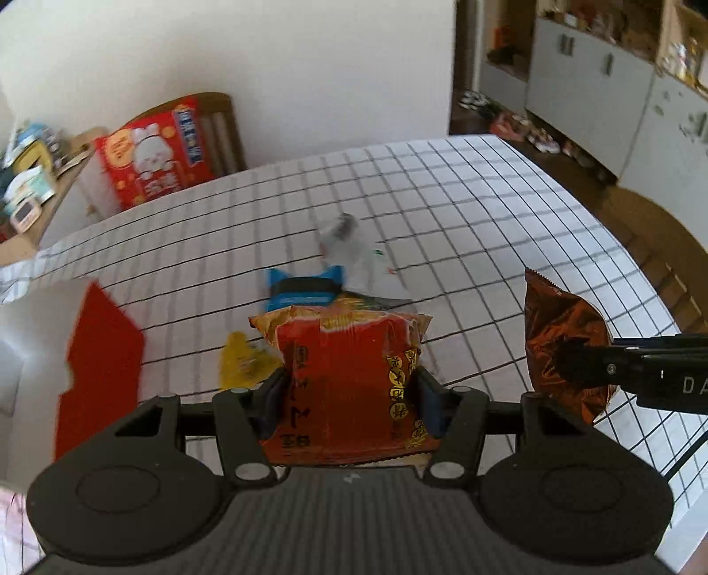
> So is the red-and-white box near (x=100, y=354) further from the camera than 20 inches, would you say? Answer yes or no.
no
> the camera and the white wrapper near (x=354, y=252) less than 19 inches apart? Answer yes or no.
yes
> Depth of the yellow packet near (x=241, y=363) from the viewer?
10.7 inches
